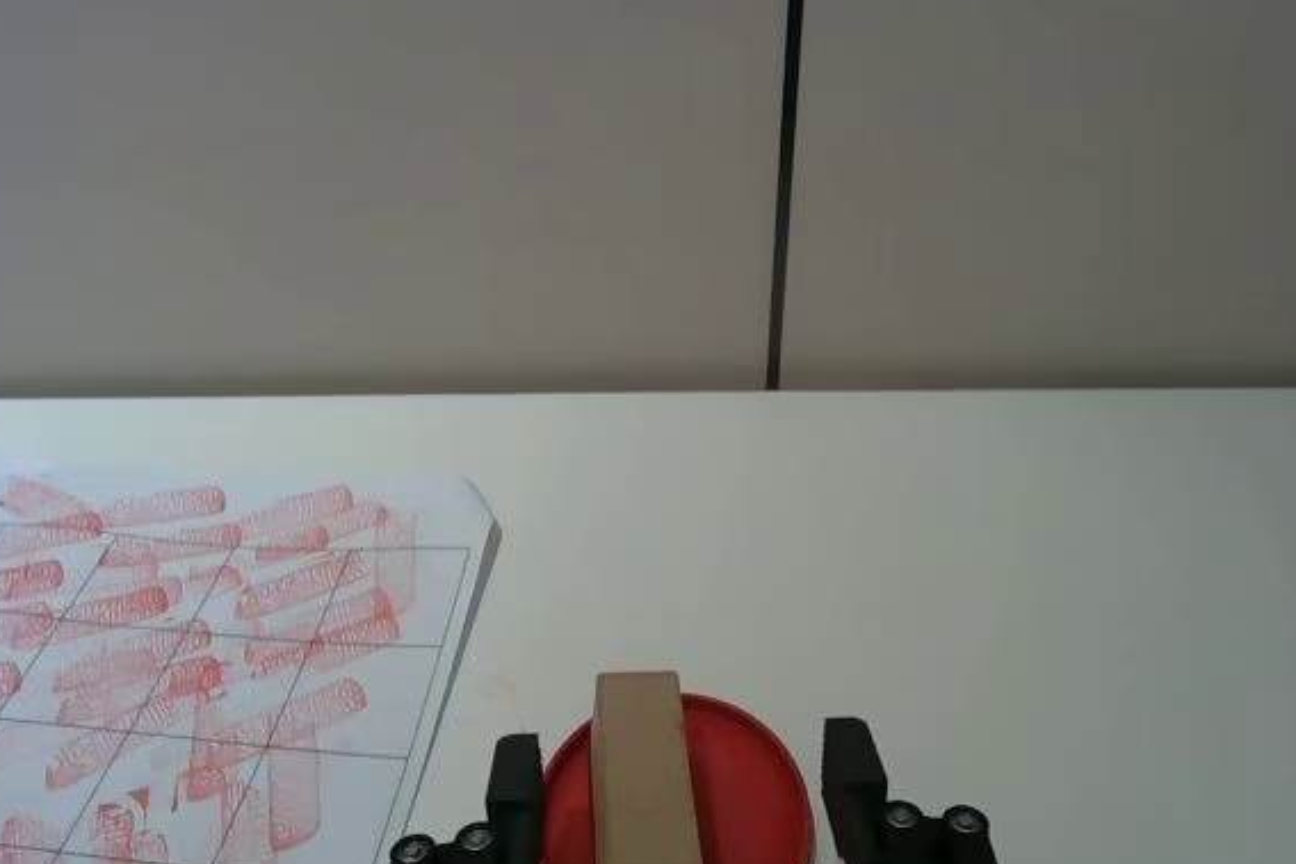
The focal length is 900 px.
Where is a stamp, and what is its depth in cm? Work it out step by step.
Location: (642, 789)
Edge pixels: (592, 804), (694, 798)
Span in pixels = √((694 − 592)² + (804 − 798)²) = 102 px
Actual span ≈ 2.1 cm
Depth = focal length × actual span / span in pixels = 900 × 2.1 / 102 = 18.5 cm
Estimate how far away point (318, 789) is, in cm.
22.8
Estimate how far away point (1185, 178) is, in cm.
26.5
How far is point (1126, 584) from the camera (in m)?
0.265
